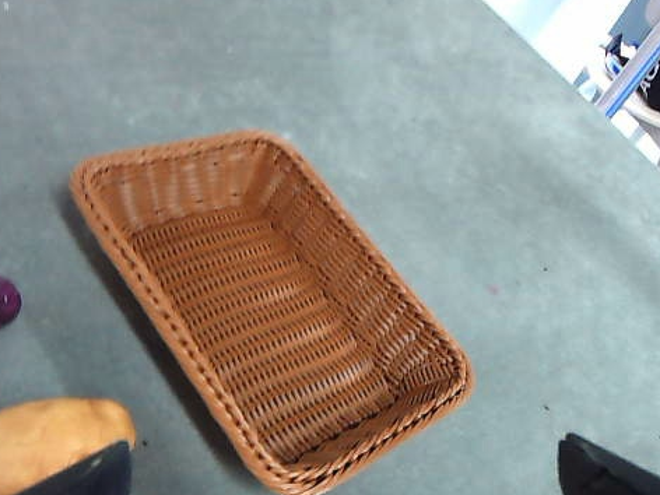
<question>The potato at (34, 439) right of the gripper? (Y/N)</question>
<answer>N.</answer>
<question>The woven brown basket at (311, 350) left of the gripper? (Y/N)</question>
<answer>Y.</answer>
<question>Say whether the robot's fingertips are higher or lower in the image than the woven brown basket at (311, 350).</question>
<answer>Lower.</answer>
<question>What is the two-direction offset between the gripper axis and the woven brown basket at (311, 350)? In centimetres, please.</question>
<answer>Left 2.9 centimetres, down 12.1 centimetres.</answer>
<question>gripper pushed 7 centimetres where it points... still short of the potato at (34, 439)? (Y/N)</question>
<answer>Y.</answer>
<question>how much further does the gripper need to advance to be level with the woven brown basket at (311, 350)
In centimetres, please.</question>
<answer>Approximately 35.4 centimetres.</answer>
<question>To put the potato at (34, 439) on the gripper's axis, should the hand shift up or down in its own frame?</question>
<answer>Down.</answer>
